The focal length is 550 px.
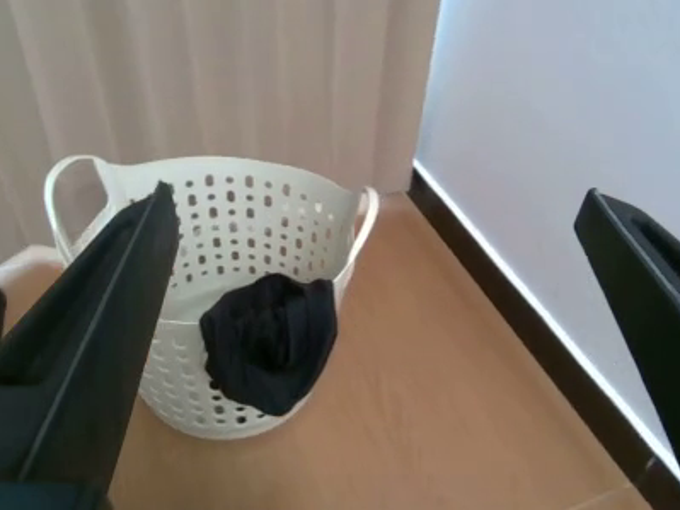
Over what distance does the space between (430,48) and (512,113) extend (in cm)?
26.7

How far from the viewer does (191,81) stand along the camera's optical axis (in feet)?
3.342

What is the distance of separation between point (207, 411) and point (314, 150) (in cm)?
64.4

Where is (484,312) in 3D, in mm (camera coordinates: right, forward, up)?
(300, 1147, -120)

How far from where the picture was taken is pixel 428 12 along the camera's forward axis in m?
1.093

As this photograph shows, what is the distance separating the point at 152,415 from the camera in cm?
93.8

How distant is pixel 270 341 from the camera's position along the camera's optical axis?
66.9 centimetres

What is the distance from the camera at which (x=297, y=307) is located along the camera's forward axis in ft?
2.203

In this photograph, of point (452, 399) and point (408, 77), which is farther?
point (408, 77)

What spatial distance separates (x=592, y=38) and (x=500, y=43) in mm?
216

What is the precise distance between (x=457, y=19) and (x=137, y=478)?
101.1cm

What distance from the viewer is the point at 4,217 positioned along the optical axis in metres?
1.102

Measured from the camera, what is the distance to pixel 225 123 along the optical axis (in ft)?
3.632

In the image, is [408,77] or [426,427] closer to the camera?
[426,427]

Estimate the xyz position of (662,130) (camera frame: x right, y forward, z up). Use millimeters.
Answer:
(426, 716, 165)

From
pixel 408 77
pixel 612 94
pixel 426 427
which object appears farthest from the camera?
pixel 408 77

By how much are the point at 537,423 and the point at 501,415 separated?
6.2 cm

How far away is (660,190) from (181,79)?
0.813 metres

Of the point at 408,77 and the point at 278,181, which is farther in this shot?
the point at 408,77

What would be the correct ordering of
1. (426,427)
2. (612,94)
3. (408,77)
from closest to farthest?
(612,94) → (426,427) → (408,77)

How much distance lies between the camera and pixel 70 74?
942 millimetres

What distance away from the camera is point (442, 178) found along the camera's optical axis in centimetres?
126.4

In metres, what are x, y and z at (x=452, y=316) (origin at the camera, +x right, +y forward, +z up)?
(0.231, 1.138, -0.126)
